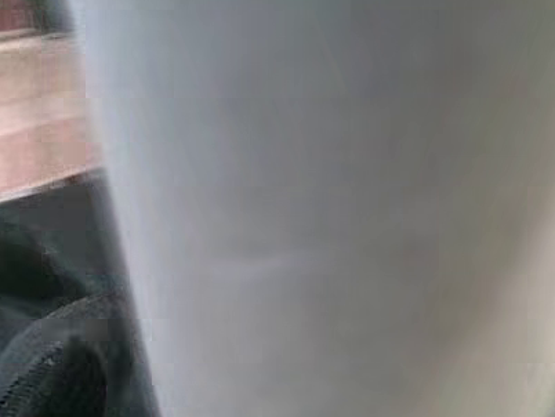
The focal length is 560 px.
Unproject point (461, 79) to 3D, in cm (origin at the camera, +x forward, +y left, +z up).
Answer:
(3.9, -1.2, 0.9)

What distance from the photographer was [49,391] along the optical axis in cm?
6.6

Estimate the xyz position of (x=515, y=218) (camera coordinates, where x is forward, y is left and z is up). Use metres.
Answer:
(0.044, -0.019, -0.001)

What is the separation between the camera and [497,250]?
45mm

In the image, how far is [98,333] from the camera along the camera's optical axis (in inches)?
3.13

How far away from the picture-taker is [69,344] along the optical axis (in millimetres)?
74

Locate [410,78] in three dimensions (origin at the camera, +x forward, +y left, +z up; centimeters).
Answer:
(3.9, -0.9, 0.9)

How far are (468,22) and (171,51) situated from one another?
2.1cm

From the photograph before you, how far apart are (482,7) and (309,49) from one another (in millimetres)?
11

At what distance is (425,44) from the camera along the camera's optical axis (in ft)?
0.123

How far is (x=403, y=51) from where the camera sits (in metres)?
0.038

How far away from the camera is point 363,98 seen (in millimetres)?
40

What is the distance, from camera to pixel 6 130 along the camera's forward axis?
0.682 metres

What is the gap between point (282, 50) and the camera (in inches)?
1.53

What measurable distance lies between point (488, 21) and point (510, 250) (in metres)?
0.018
